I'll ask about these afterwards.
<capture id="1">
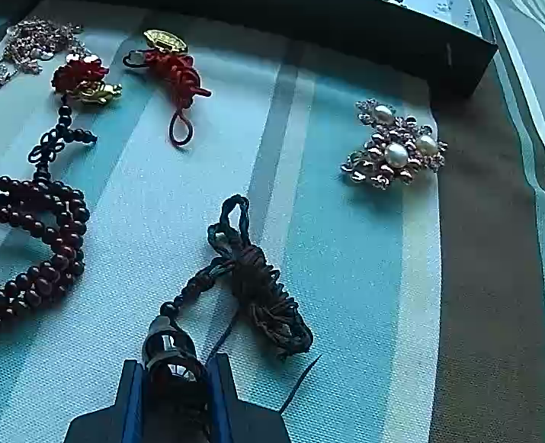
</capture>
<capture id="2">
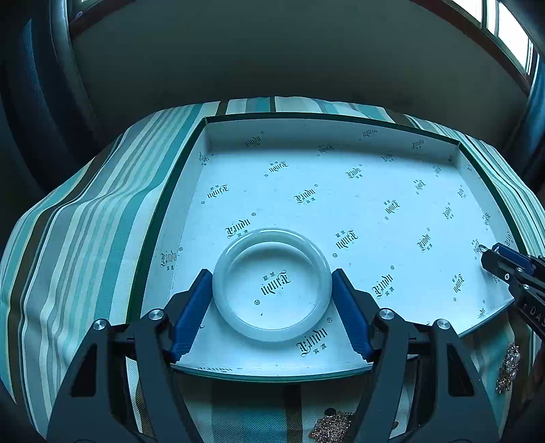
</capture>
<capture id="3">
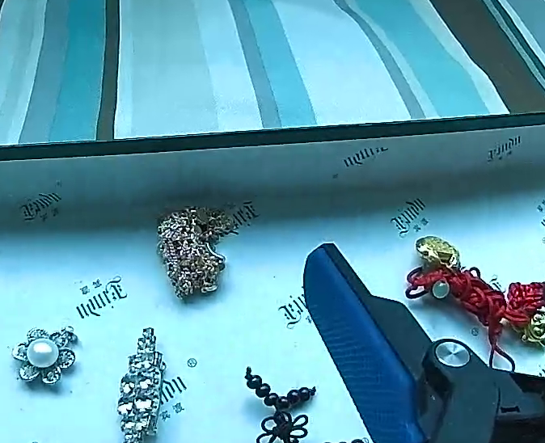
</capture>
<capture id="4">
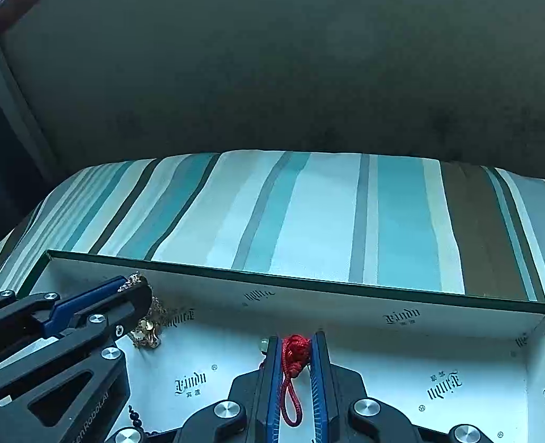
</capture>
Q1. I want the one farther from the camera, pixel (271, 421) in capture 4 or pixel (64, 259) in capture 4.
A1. pixel (64, 259) in capture 4

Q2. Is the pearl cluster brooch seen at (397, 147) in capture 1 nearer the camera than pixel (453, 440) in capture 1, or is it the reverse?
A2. pixel (453, 440) in capture 1

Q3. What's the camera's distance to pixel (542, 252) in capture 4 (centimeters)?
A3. about 18 centimeters

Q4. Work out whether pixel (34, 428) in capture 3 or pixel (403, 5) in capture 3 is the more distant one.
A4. pixel (403, 5) in capture 3

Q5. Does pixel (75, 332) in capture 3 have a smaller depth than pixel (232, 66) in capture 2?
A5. yes

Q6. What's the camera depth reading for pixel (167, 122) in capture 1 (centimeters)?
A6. about 18 centimeters

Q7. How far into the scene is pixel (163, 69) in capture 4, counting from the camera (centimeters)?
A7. about 51 centimeters

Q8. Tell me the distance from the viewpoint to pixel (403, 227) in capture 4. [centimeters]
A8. about 22 centimeters

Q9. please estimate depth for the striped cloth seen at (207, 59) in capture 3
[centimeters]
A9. about 24 centimeters

